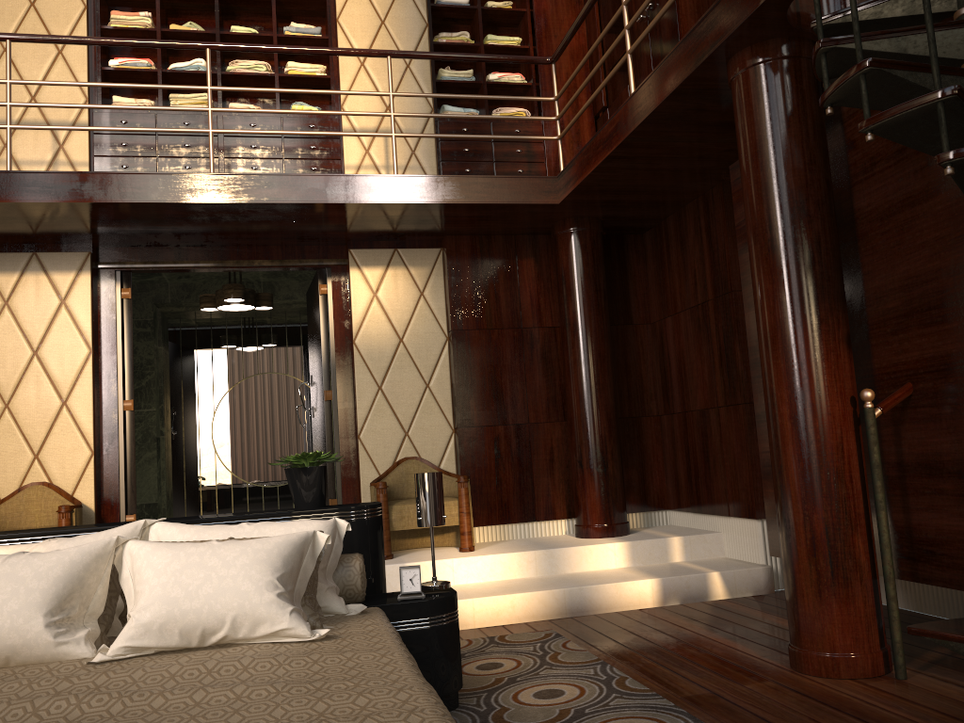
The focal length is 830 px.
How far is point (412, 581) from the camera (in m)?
2.655
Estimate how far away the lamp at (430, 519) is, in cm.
283.0
